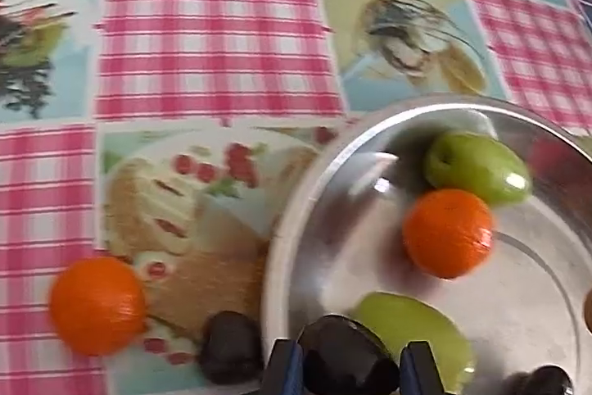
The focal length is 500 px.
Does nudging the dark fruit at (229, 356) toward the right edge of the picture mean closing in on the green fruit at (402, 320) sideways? Yes
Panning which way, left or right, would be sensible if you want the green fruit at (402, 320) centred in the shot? Right
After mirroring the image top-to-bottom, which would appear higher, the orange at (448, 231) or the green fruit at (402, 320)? The green fruit
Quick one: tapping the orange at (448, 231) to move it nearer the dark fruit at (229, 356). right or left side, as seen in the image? Right
